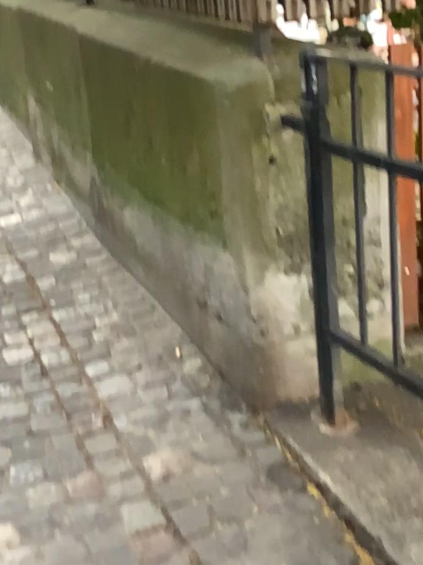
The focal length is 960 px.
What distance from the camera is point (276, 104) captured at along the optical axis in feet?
7.95

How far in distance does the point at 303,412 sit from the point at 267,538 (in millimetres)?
497

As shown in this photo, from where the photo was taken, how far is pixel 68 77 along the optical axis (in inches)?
151

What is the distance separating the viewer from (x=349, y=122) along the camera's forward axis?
2.38 m

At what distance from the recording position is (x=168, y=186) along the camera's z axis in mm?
2882

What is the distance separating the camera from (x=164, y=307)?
3.21 metres

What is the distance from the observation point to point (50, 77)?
4226 mm

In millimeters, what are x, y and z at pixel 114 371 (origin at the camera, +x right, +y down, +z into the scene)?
(-290, 262, 2885)

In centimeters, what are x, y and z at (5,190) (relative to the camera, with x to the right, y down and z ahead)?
(-99, -44, 457)

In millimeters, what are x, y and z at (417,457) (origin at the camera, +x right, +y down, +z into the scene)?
(494, 417, 2369)

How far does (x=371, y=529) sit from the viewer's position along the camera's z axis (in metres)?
2.14

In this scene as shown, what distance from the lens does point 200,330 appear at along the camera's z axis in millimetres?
2926

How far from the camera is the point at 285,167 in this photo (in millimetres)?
2486
